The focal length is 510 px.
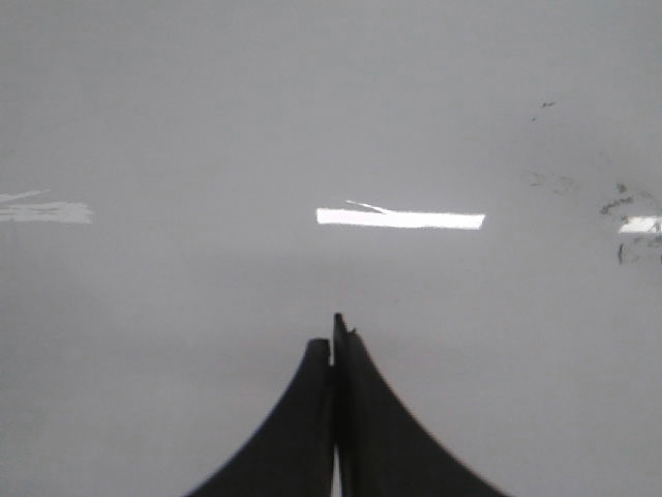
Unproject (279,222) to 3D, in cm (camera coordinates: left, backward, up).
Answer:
(3.6, -37.7, 1.1)

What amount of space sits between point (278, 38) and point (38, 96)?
0.610 ft

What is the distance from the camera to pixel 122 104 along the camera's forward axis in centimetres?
38.3

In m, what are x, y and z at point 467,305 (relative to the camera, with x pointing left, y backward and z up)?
(-0.101, -0.370, -0.050)

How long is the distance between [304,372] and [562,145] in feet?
1.101

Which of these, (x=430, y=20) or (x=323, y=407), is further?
(x=430, y=20)

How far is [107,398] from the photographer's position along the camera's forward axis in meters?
0.386

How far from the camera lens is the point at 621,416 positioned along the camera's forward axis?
1.190ft

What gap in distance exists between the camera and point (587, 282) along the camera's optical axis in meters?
0.366

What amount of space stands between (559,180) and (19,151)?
0.400 metres

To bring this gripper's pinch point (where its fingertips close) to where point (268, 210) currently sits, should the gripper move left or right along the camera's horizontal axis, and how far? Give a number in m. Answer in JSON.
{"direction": "left", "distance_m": 0.047}

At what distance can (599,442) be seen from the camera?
363mm

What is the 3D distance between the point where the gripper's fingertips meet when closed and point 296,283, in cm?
26.1

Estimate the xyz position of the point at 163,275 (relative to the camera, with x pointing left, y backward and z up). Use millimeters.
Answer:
(122, -381, -29)

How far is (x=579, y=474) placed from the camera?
363mm

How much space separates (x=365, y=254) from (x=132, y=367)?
0.633ft

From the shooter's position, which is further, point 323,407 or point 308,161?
point 308,161

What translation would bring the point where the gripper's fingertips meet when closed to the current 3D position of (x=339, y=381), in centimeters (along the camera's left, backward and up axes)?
(0.1, 2.0, 0.5)

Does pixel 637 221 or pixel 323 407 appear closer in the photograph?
pixel 323 407

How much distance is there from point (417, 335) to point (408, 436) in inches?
11.97

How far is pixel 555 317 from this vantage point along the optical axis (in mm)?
366

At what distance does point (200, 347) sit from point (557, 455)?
0.268m

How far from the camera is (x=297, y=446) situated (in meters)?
0.073

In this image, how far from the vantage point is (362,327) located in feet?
1.223

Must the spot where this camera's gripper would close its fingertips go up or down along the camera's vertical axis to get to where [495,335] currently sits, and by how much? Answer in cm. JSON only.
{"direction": "down", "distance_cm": 4.0}
